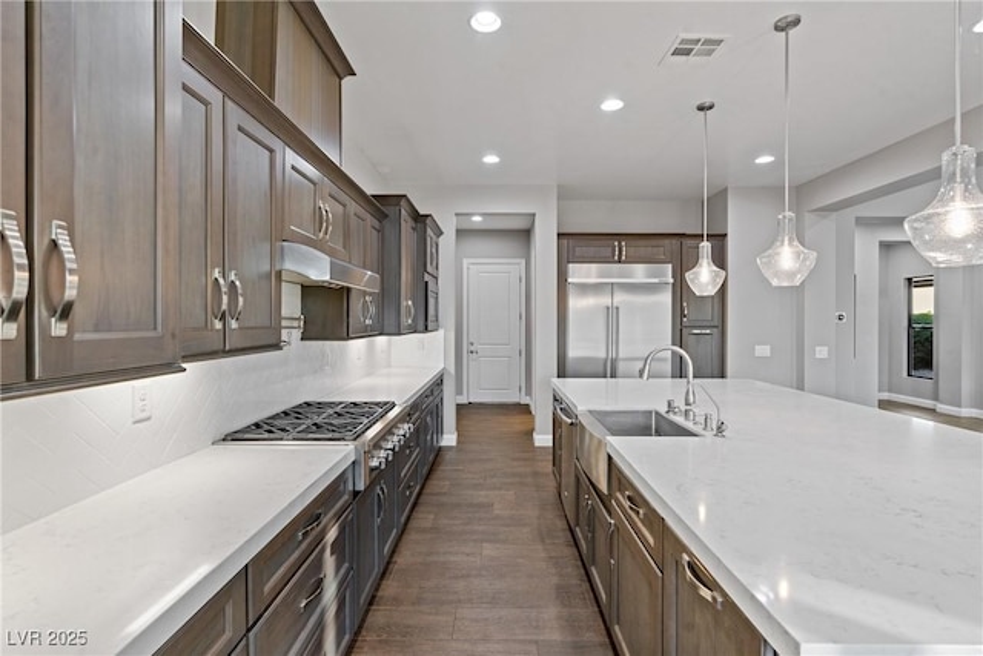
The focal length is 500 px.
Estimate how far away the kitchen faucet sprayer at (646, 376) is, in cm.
252.5
